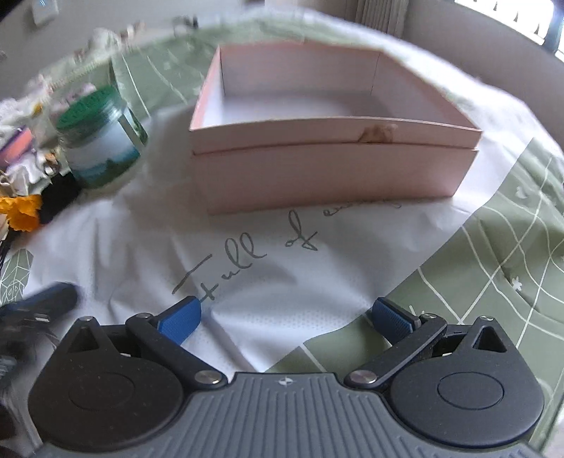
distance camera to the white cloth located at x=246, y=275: 0.14m.
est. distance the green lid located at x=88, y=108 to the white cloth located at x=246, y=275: 0.19m.
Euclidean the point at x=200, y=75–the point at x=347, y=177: 0.31m.
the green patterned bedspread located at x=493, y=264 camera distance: 0.14m.
